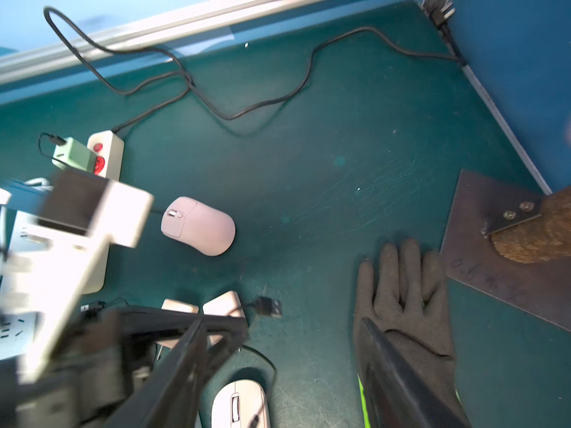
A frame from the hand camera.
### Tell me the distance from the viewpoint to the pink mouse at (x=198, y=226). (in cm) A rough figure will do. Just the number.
33

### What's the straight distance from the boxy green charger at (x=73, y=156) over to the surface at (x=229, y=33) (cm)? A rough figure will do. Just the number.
35

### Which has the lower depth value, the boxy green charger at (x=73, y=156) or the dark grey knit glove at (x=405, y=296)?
dark grey knit glove

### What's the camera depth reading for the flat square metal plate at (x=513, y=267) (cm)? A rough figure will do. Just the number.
29

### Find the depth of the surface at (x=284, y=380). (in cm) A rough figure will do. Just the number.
28

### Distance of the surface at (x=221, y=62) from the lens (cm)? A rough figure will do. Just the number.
48

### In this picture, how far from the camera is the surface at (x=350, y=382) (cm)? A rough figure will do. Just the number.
28

